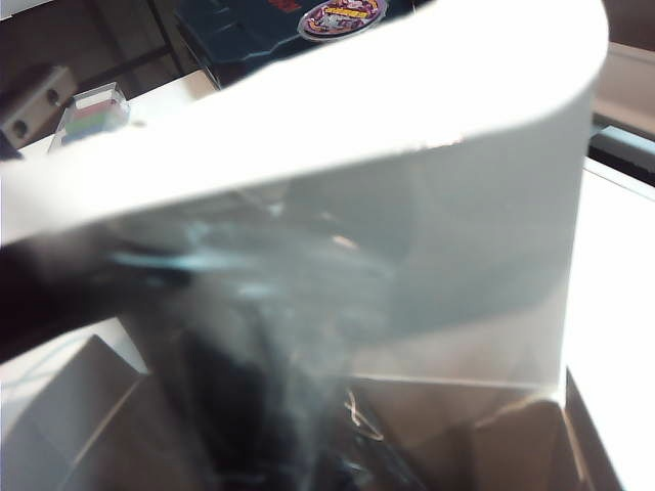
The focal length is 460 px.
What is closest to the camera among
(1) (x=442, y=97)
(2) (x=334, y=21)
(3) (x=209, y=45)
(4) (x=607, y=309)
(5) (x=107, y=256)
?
(1) (x=442, y=97)

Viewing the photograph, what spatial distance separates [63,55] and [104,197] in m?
2.599

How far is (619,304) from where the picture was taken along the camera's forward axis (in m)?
0.314

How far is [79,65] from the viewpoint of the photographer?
223.7 cm

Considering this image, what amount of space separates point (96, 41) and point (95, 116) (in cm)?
190.3

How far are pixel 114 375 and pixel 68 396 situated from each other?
0.013 m

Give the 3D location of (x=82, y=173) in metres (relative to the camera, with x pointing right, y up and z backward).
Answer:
(-0.039, 0.011, -0.072)

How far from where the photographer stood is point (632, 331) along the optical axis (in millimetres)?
298

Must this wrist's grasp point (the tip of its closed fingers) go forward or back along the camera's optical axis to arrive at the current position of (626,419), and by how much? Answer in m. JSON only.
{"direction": "forward", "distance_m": 0.165}

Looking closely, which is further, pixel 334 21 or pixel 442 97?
pixel 334 21

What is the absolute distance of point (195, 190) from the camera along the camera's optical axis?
2.44 inches

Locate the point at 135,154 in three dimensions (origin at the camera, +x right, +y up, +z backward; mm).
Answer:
(-29, 13, -69)

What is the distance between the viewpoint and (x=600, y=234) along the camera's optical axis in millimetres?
359

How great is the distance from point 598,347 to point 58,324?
11.80 inches

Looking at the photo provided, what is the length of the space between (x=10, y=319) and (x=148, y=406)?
0.142ft

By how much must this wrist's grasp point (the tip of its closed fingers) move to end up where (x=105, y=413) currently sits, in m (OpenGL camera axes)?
(-0.054, -0.010, -0.034)

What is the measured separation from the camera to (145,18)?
2.251 meters

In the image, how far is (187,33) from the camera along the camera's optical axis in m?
0.715

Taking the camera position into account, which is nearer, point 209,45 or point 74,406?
point 74,406

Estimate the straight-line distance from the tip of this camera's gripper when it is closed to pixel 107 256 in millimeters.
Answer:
52

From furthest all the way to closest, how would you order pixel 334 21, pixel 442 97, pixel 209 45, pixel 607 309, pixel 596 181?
pixel 209 45
pixel 334 21
pixel 596 181
pixel 607 309
pixel 442 97

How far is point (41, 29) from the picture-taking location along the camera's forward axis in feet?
6.845

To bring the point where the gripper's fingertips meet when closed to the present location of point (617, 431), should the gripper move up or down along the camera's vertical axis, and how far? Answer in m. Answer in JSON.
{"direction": "down", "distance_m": 0.067}

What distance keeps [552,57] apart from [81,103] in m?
0.793

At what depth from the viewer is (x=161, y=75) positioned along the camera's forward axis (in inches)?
95.54

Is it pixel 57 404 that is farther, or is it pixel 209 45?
pixel 209 45

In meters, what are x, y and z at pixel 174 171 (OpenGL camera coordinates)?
(-0.022, 0.010, -0.064)
